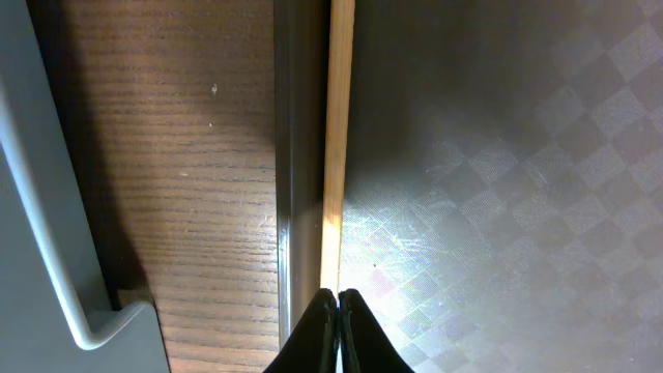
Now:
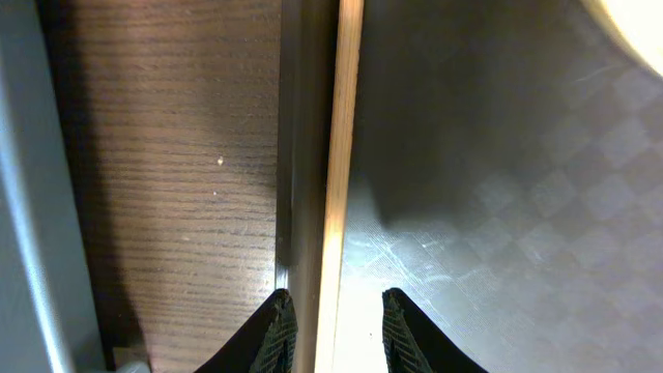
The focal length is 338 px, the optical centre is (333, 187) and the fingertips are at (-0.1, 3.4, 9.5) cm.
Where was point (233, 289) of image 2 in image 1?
[235, 226]
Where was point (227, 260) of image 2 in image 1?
[227, 195]
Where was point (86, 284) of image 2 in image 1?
[85, 227]
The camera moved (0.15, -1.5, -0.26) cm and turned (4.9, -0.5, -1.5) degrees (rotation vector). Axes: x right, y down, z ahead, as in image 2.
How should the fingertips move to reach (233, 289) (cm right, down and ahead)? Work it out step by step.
Same point in image 1: (235, 226)
Lens distortion: small
Corrected for the turn = (235, 226) rotated by (-4.9, 0.5, 1.5) degrees = (236, 253)
Parallax in y = 253 - 289 = -36 px
Pixels from centre = 253 - 187 = 66 px
Depth = (focal length × move down - pixels from centre × move ahead) / parallax = (338 × (-1.5) - 66 × (-0.26)) / (-36) = (-507 - (-17.16)) / (-36) = -489.84 / (-36) = 13.6 cm
Right of the camera = (x - centre x) × depth / focal length = (233 - 333) × 13.6 / 338 = -4.0 cm
Down from the camera = (y - centre y) × depth / focal length = (289 - 187) × 13.6 / 338 = 4.1 cm
From the fingertips = (right, down, depth) - fingertips = (-4.0, 4.1, 13.6) - (-0.1, 3.4, 9.5) = (-3.9, 0.7, 4.1) cm
Between the fingers? no
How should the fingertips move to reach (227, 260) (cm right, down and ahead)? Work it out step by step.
Same point in image 1: (227, 195)
Lens distortion: small
Corrected for the turn = (227, 195) rotated by (-4.9, 0.5, 1.5) degrees = (229, 221)
Parallax in y = 221 - 260 = -39 px
Pixels from centre = 221 - 187 = 34 px
Depth = (focal length × move down - pixels from centre × move ahead) / parallax = (338 × (-1.5) - 34 × (-0.26)) / (-39) = (-507 - (-8.84)) / (-39) = -498.16 / (-39) = 12.8 cm
Right of the camera = (x - centre x) × depth / focal length = (227 - 333) × 12.8 / 338 = -4.0 cm
Down from the camera = (y - centre y) × depth / focal length = (260 - 187) × 12.8 / 338 = 2.8 cm
From the fingertips = (right, down, depth) - fingertips = (-4.0, 2.8, 12.8) - (-0.1, 3.4, 9.5) = (-3.9, -0.6, 3.3) cm
Between the fingers? no
